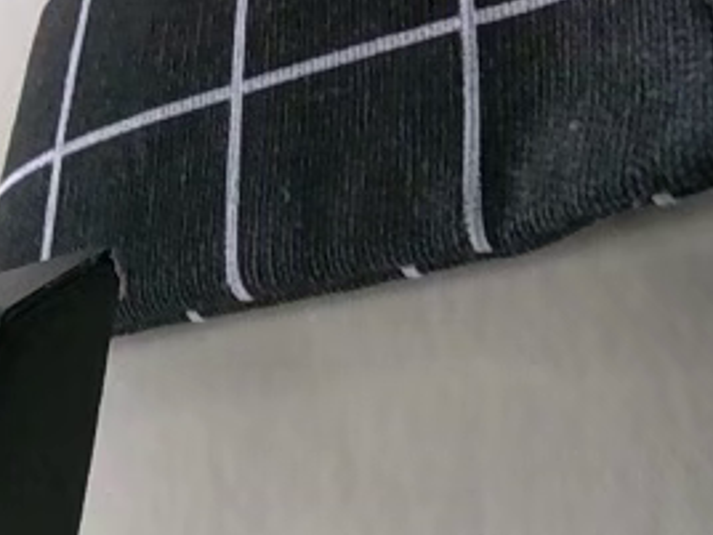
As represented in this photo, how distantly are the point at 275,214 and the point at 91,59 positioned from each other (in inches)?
1.84

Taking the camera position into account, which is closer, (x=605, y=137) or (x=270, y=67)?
(x=605, y=137)

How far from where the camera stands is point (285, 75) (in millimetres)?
132

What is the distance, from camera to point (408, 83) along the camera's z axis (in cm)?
12.2

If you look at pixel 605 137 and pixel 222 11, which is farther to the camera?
pixel 222 11

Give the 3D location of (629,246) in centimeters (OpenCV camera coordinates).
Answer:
(2.9, -0.2, 11.0)

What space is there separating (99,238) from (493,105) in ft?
0.190

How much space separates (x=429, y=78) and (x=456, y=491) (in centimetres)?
4.6

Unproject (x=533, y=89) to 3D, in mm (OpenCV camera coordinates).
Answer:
(19, -19, 111)

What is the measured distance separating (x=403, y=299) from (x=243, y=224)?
22mm

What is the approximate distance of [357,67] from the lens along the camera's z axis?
0.127 m

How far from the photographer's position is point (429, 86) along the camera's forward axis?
0.395ft

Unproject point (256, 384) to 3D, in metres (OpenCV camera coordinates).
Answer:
(-0.012, 0.014, 0.131)

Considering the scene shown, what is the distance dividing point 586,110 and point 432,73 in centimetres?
2.2

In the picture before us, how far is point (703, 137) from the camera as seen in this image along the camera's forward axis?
0.097m

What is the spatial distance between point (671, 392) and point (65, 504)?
58mm

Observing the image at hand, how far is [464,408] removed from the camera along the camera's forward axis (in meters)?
0.115

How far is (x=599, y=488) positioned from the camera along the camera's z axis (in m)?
0.104

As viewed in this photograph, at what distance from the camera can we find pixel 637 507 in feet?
0.331

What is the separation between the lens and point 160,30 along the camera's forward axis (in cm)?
14.8
